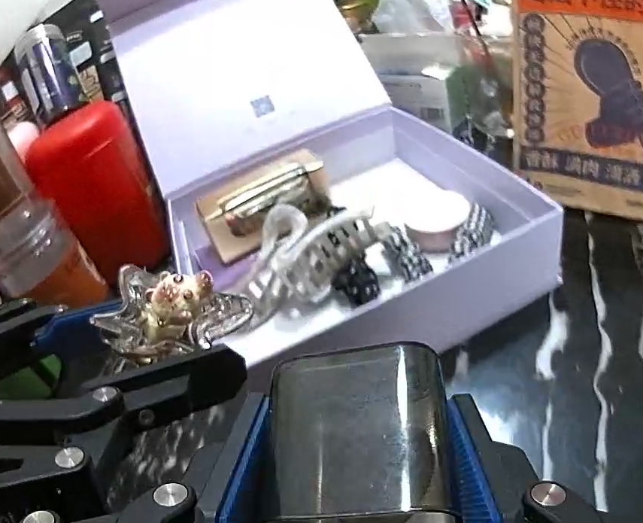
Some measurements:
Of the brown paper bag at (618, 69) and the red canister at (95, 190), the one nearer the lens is the brown paper bag.
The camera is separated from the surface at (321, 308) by 31 centimeters.
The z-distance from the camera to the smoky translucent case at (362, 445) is 9 centimeters.
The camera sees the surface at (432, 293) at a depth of 23 centimeters.
